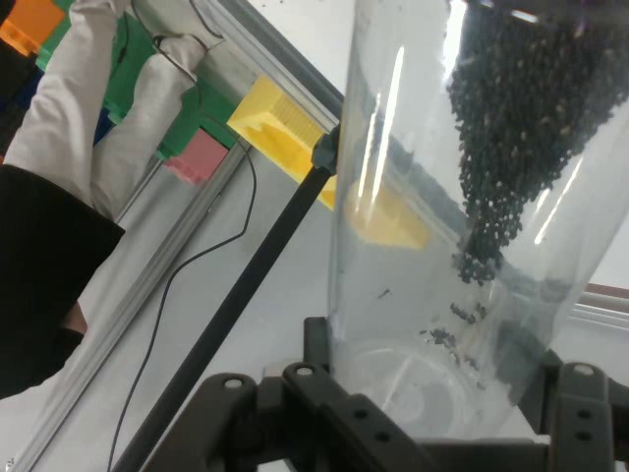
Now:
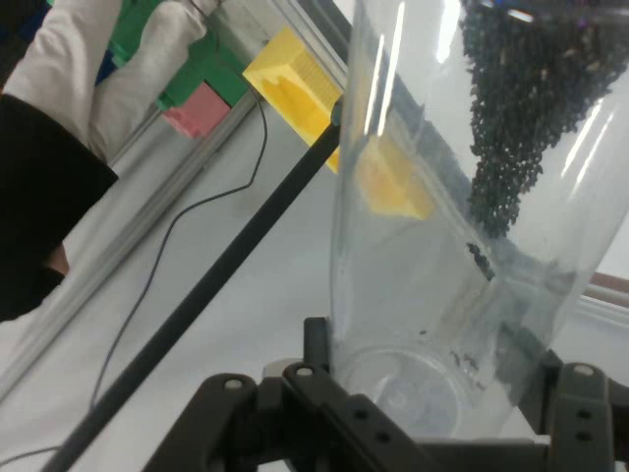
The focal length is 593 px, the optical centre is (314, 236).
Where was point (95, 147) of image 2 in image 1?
[100, 206]
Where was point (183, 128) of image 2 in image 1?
[184, 175]
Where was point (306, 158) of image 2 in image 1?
[291, 204]
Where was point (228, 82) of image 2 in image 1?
[224, 125]
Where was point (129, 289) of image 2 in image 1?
[145, 341]
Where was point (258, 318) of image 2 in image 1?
[274, 359]
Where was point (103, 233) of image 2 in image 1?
[116, 287]
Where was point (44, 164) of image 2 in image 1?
[50, 228]
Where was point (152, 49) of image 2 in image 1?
[146, 103]
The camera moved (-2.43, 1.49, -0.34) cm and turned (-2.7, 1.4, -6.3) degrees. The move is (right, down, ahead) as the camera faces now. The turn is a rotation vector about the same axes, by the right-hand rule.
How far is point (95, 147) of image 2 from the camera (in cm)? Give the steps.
Same point in image 1: (100, 206)
Lens distortion: small
Corrected for the turn = (100, 206) rotated by (2.7, -1.4, 6.3) degrees = (89, 153)
Disparity in x = 89 − 95 = -6 px, too small to triangulate
Depth ≈ 188.5 cm
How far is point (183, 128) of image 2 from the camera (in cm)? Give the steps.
Same point in image 1: (184, 175)
Lens distortion: small
Corrected for the turn = (184, 175) rotated by (2.7, -1.4, 6.3) degrees = (177, 131)
Disparity in x = 177 − 183 = -6 px, too small to triangulate
Depth ≈ 250.9 cm
